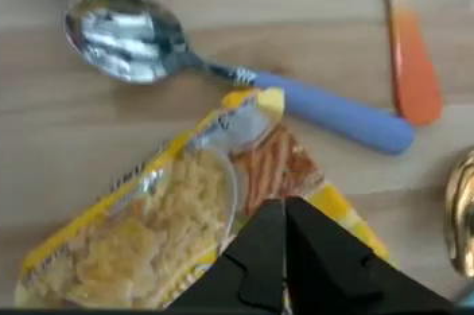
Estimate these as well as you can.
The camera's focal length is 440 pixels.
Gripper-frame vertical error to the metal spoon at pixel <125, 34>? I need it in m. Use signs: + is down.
-0.034
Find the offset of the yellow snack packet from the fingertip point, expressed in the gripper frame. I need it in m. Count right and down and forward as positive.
(-0.051, +0.043, +0.052)
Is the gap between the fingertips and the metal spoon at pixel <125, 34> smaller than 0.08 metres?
no
